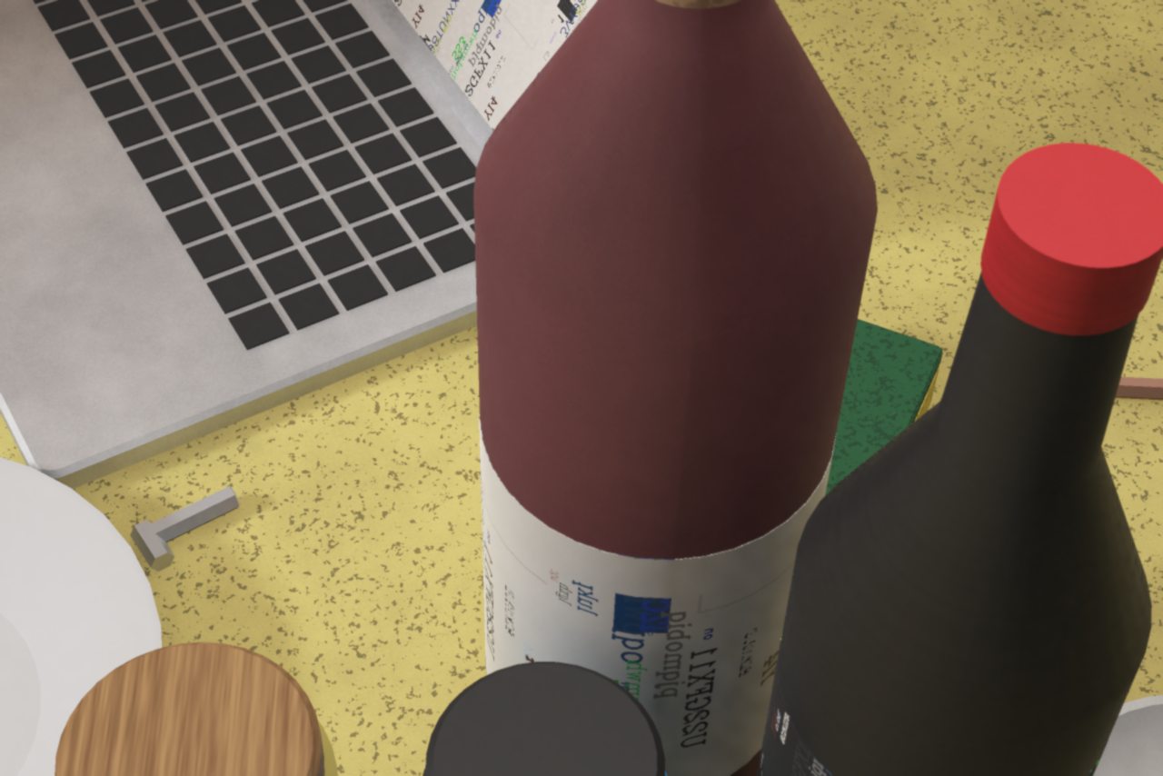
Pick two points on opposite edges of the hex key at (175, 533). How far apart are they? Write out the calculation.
Actual size: about 3.6 cm
Opposite edges: (141, 551), (238, 502)
Size in the image = sqrt((238 - 141)^2 + (551 - 502)^2) = 109 px
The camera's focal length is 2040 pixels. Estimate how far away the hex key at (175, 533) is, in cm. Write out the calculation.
Distance from the camera = focal length * actual size / size in the image = 2040 * 3.6 / 109 = 67.4 cm
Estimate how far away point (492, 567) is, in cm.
52.6
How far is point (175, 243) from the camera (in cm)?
73.5
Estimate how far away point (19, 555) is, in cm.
64.7
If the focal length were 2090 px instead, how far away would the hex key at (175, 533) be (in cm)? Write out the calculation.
Distance from the camera = focal length * actual size / size in the image = 2090 * 3.6 / 109 = 69.0 cm
